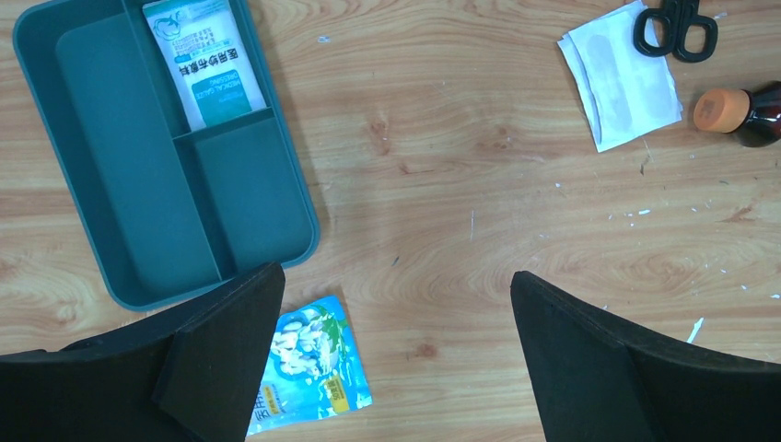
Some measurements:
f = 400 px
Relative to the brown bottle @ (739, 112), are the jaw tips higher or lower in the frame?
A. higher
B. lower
B
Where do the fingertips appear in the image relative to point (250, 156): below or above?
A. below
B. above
A
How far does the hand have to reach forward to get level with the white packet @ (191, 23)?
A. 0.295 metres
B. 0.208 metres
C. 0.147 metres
B
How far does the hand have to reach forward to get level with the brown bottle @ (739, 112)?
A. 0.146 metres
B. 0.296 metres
A
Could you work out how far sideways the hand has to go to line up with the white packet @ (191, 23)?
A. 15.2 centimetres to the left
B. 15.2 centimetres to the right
A
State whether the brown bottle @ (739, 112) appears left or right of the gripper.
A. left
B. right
B
